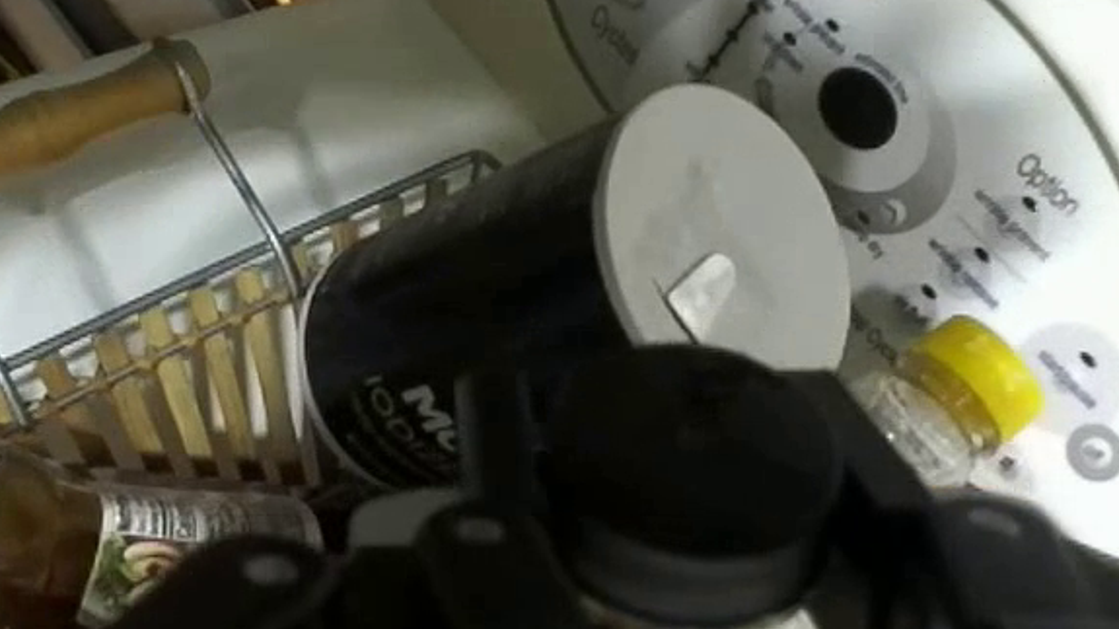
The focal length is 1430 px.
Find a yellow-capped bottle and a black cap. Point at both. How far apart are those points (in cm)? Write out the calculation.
Yellow-capped bottle: at (948, 402), depth ≈ 36.0 cm
Black cap: at (689, 464), depth ≈ 14.5 cm
Difference in the image plane ≈ 10.9 cm
Depth difference = 36.0 - 14.5 = 21.5 cm
Distance = √(difference in the image plane² + depth difference²) = √(10.9² + 21.5²) = 24.1 cm
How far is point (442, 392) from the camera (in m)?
0.373
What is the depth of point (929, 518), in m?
0.130
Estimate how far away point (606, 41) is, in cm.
60.0
